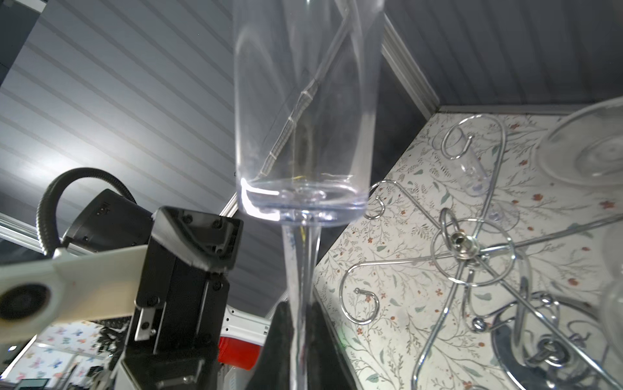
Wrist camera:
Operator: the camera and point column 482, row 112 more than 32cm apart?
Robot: Yes
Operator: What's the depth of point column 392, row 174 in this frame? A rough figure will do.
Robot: 77cm
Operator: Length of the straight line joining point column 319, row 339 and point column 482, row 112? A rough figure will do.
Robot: 80cm
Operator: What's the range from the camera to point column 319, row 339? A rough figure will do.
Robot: 7cm
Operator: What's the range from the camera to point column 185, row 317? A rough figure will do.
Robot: 18cm
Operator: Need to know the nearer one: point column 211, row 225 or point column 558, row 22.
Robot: Point column 211, row 225
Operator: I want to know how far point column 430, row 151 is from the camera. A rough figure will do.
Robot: 69cm
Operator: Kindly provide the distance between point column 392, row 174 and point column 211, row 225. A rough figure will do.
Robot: 71cm
